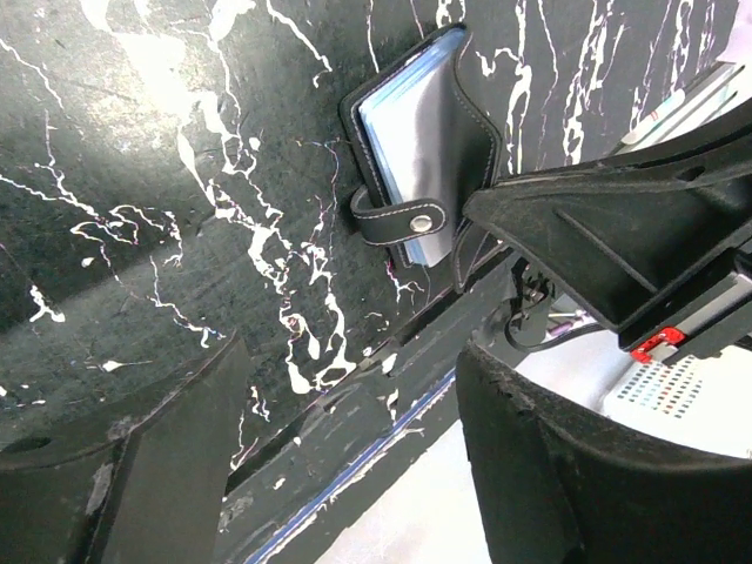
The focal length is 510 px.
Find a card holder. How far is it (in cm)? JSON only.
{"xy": [449, 132], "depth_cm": 20.5}
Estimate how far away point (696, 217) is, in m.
0.178
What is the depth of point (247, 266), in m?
0.211
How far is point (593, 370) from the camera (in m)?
0.613
